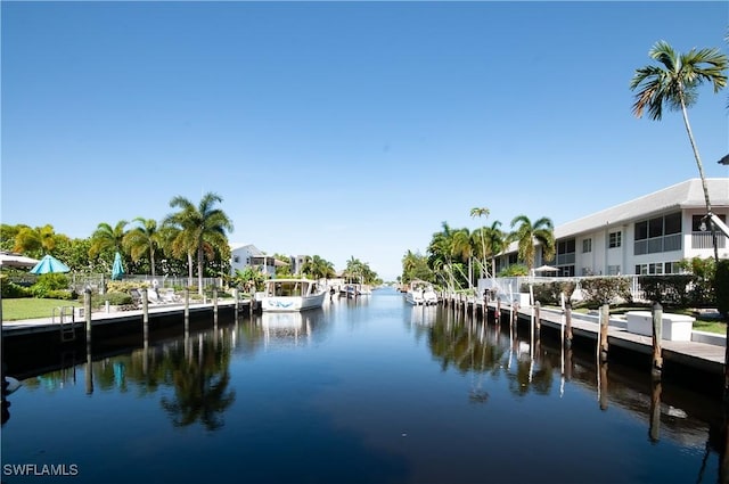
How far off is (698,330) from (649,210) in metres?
15.0

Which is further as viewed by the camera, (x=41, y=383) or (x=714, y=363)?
(x=41, y=383)

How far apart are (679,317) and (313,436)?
13140mm

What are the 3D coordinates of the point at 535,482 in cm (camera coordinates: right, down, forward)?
(312, 438, 887)

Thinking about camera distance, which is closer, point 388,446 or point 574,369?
point 388,446

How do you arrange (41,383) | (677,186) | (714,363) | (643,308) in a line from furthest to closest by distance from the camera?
(677,186) → (643,308) → (41,383) → (714,363)

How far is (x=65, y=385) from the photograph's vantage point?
52.4 ft

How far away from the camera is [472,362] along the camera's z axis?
70.4 feet

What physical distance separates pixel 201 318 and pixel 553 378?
26.9 metres

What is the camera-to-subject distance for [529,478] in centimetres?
903

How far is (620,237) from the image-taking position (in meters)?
35.8

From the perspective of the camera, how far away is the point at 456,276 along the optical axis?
257 feet

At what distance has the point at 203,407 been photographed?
13.9m

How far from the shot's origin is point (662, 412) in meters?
12.8

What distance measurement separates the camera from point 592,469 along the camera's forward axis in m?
9.44

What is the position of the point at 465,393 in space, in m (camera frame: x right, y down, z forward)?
(3.26, 4.90, 15.73)

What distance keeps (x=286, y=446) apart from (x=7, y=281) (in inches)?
1303

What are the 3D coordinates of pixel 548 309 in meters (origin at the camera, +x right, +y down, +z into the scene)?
(12.35, 4.51, 32.66)

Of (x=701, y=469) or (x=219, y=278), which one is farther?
(x=219, y=278)

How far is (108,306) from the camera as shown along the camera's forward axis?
28.6m

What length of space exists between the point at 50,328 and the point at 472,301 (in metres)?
38.6

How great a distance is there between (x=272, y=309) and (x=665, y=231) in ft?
107

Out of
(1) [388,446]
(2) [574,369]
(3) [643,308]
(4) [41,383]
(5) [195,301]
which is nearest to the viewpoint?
(1) [388,446]
